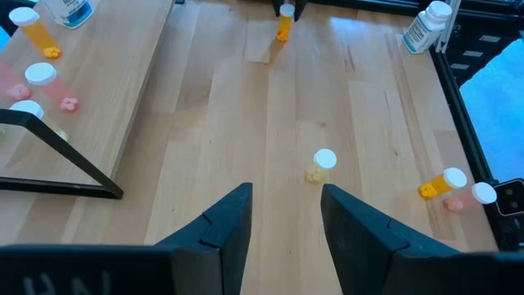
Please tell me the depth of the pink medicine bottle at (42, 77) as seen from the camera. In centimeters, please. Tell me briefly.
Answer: About 27.9 centimeters.
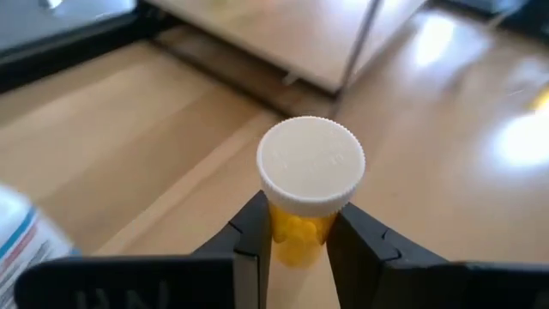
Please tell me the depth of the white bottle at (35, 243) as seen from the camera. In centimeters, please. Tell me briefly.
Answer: About 8.9 centimeters.
